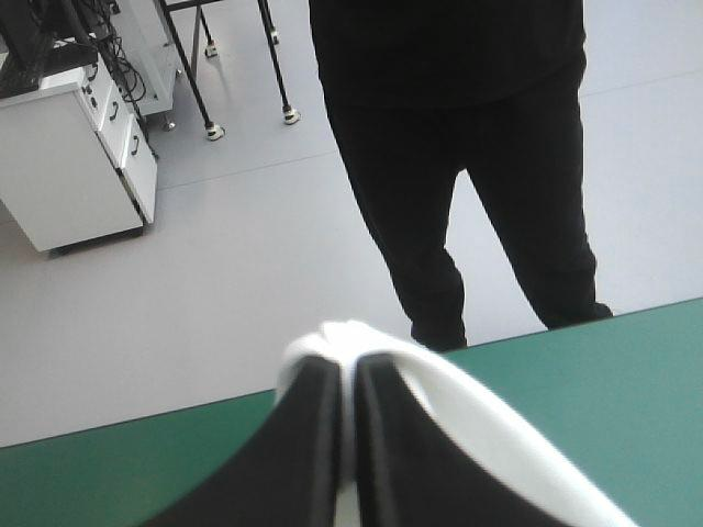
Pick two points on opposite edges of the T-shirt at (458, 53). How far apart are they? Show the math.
Real size ≈ 37.0 cm
Edge pixels: (316, 53), (578, 53)
Size in the image = 578 - 316 = 262 px
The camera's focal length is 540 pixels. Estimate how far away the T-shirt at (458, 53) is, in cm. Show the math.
Depth = focal length * real size / size in the image = 540 * 37.0 / 262 = 76.3 cm
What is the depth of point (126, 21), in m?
2.566
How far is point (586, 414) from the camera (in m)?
0.431
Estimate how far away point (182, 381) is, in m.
1.636
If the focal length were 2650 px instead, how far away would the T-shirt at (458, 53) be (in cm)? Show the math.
Depth = focal length * real size / size in the image = 2650 * 37.0 / 262 = 374.2 cm
